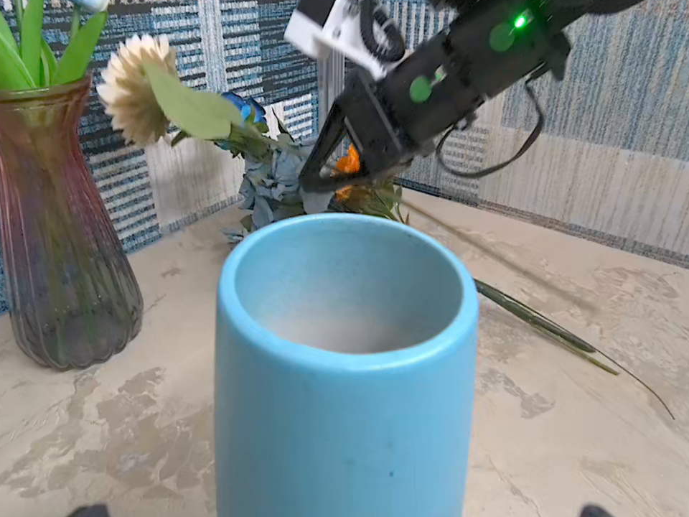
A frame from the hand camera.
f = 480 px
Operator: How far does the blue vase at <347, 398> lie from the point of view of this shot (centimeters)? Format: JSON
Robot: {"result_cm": 10.5}
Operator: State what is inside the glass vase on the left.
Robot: Green flower stems and leaves
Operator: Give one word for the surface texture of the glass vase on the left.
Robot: Ribbed
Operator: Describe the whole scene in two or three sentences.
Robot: A light blue cylindrical container stands in the foreground on a beige, mottled surface, with artificial flowers lying behind it and a tinted glass vase holding green stems on the left. A black robot arm with a lit green light reaches in from the upper right. The background is covered in a blue, white and dark patterned material.
